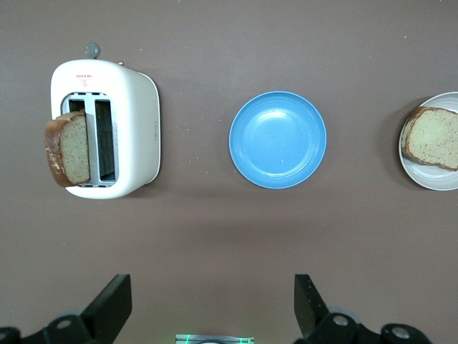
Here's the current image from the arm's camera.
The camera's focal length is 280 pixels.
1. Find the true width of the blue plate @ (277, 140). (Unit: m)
Looks like 0.199 metres.
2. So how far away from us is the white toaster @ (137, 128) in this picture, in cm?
About 45.6 centimetres.
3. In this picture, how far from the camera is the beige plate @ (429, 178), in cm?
It's 58.1 centimetres away.
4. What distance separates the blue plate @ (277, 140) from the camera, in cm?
Roughly 58.3 centimetres.
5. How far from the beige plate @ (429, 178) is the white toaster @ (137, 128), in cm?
Close to 59.4 centimetres.
